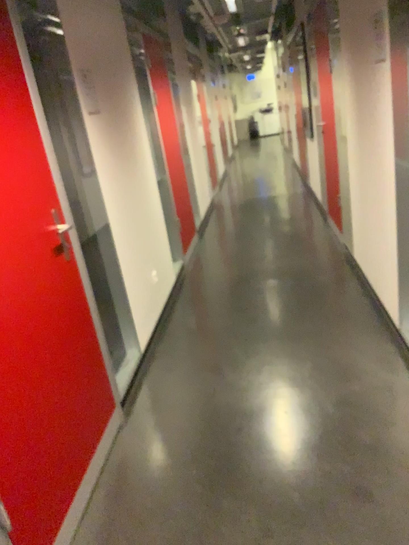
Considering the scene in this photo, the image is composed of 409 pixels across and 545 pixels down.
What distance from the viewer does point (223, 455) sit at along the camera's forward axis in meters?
1.99

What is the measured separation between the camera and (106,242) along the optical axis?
2609 mm

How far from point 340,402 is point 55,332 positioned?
1.35 m

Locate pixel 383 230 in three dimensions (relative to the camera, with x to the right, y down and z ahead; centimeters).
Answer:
(100, -20, 254)

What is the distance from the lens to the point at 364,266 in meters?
3.01

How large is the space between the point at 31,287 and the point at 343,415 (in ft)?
4.81

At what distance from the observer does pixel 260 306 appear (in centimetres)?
335

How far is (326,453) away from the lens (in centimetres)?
190

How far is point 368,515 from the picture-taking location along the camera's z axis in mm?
1613

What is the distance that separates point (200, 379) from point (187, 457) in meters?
0.60

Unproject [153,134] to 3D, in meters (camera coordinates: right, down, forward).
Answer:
(-0.43, -1.13, 3.94)

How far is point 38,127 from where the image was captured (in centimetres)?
183

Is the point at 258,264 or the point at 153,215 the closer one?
the point at 153,215

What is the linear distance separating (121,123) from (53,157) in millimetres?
1124

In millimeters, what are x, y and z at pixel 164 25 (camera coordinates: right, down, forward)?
(-365, -2231, 4254)

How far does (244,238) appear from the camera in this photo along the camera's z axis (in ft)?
16.2

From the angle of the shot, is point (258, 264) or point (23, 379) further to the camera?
point (258, 264)

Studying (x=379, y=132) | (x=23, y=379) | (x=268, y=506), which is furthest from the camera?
(x=379, y=132)

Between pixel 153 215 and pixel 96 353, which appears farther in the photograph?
pixel 153 215

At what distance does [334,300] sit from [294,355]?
0.77m

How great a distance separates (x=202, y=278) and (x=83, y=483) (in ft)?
7.80

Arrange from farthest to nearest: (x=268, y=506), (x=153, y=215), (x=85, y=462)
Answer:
(x=153, y=215), (x=85, y=462), (x=268, y=506)

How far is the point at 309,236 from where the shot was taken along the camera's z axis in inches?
186
